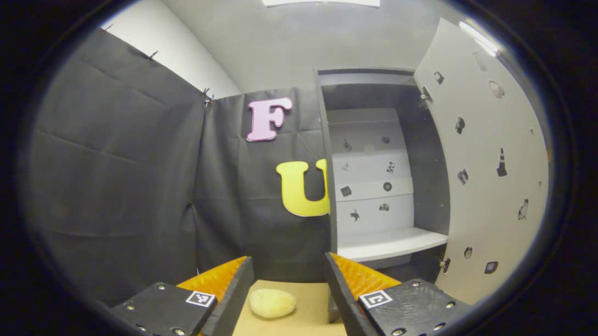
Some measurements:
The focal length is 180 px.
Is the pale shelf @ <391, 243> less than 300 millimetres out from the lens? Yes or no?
No

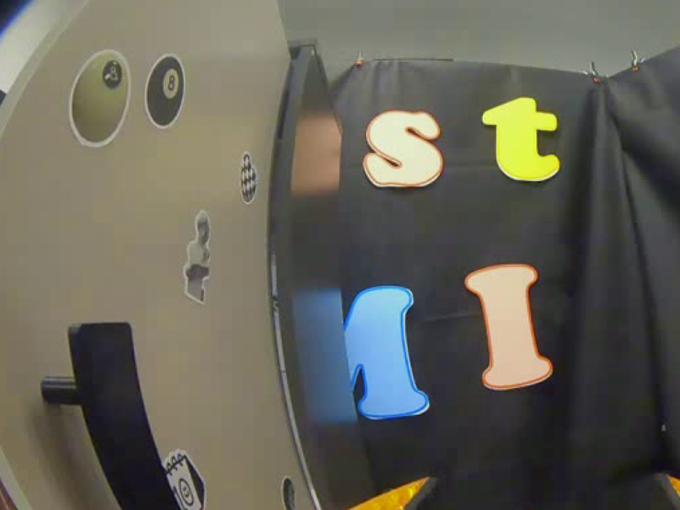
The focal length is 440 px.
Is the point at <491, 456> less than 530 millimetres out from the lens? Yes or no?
No

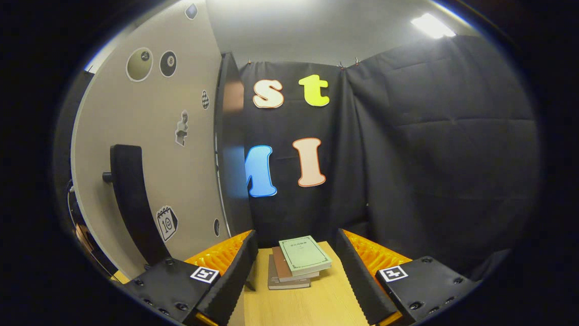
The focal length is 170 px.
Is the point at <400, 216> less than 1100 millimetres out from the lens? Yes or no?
Yes

